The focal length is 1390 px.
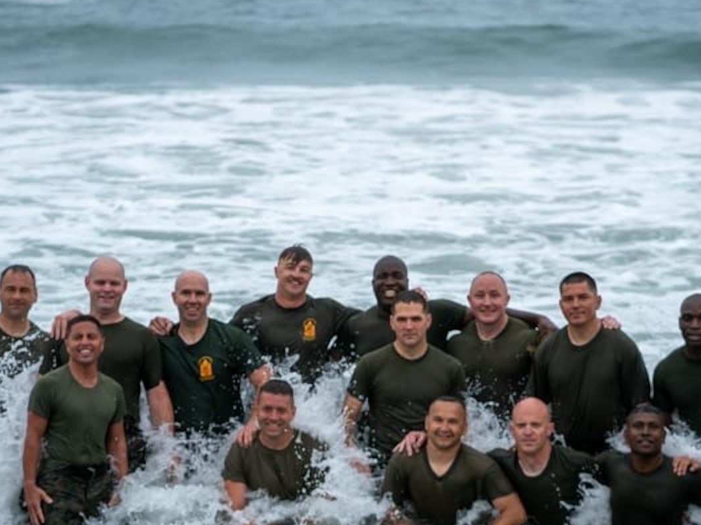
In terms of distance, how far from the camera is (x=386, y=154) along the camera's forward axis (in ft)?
75.9

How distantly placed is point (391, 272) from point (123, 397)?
7.00 ft

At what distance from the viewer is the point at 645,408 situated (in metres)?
8.65

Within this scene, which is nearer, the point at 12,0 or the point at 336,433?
the point at 336,433

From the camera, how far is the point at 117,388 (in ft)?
30.3

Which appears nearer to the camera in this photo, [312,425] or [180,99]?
[312,425]

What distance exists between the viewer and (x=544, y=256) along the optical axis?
16697mm

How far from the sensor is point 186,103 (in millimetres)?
29186

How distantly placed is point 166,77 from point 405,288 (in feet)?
81.6

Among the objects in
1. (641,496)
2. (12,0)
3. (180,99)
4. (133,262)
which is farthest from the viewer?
(12,0)

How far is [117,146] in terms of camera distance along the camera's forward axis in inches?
934

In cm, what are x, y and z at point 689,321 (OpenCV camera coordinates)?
(223, 39, 908)

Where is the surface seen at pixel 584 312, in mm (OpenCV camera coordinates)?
(1557, 333, 9192)

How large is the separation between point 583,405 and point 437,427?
1.17 metres

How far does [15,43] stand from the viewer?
40219 millimetres

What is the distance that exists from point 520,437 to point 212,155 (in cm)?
1492

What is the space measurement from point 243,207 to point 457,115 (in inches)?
361

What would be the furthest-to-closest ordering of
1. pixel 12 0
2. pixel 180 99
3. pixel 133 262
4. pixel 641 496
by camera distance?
1. pixel 12 0
2. pixel 180 99
3. pixel 133 262
4. pixel 641 496

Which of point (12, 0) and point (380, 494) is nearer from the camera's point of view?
point (380, 494)

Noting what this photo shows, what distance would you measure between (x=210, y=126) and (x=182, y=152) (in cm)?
270

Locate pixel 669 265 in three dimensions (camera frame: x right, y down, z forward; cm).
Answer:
(374, 3, 1619)

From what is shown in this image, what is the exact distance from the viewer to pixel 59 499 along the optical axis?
922 cm

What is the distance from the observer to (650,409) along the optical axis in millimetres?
8645
